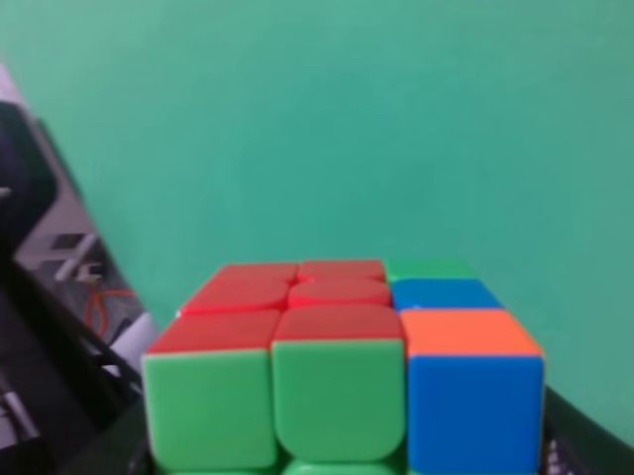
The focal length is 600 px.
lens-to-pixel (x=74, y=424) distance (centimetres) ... 41.0
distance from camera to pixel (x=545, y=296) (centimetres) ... 29.4
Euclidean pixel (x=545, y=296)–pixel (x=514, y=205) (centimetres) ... 4.7
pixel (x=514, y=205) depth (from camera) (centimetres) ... 30.0
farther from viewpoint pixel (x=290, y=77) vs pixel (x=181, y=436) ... pixel (x=290, y=77)
